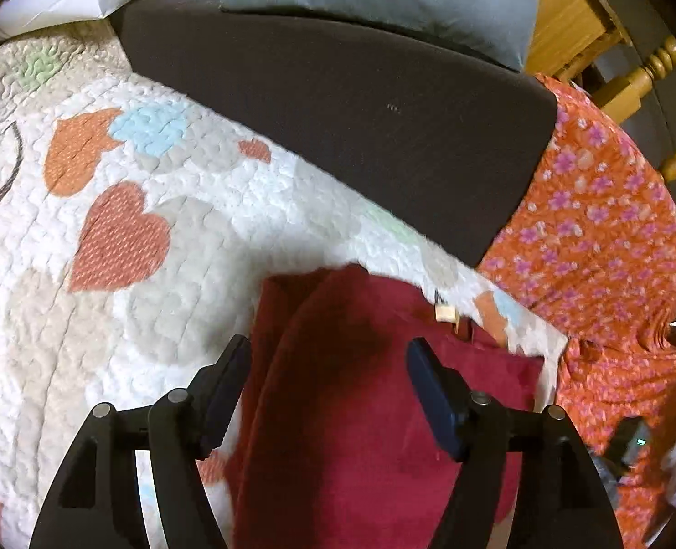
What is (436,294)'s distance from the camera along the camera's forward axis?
1.053 feet

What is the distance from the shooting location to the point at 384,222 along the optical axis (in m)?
0.330

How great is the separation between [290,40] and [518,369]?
0.490 meters

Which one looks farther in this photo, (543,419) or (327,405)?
(327,405)

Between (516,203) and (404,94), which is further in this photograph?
(516,203)

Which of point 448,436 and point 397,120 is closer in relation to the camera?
point 448,436

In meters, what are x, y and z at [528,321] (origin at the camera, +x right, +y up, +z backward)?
(0.361, -0.088, -0.436)

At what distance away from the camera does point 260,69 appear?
0.239 m

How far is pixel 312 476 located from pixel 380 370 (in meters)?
0.097

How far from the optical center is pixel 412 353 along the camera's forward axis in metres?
0.110

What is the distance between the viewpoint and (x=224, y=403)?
3.23 inches

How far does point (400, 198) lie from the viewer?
13.41 inches

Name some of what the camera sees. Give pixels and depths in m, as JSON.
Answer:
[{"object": "quilt", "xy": [102, 249], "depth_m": 0.161}]

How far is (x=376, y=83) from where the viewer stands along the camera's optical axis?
23.7 centimetres

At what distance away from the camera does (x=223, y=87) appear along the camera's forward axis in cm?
25.5

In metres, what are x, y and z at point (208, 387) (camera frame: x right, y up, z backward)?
(-0.041, -0.036, -0.077)

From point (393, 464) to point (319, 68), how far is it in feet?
1.235

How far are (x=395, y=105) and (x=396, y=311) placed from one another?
210 mm
